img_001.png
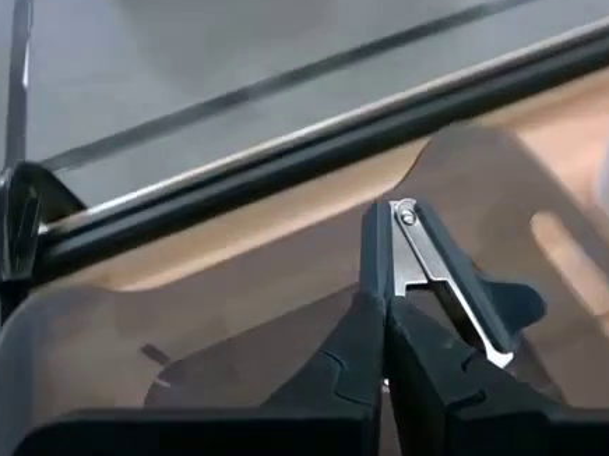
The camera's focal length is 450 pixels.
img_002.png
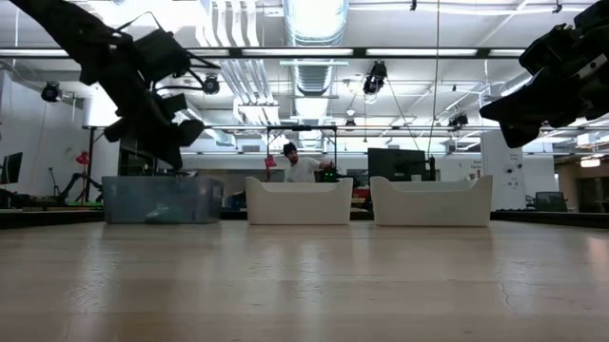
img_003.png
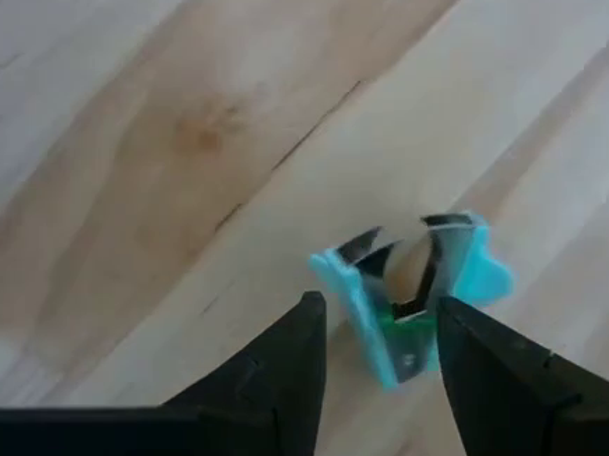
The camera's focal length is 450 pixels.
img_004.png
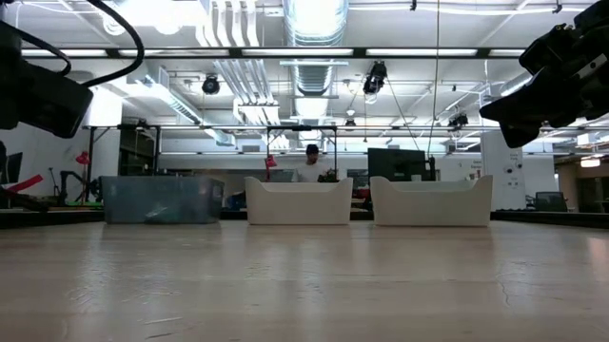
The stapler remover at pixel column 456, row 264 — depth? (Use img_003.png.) Close to 12.8cm.
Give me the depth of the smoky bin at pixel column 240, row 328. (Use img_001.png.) That's 22.2cm.
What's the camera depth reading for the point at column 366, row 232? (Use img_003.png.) The camera is 13.6cm from the point at column 366, row 232.
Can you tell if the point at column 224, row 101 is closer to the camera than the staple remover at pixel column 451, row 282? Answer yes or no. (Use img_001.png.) No.
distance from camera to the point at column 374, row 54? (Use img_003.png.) It's roughly 12.9cm from the lens.
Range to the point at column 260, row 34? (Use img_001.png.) I'd say 172.8cm.
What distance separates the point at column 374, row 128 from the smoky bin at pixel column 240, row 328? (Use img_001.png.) Around 13.4cm, point to point.
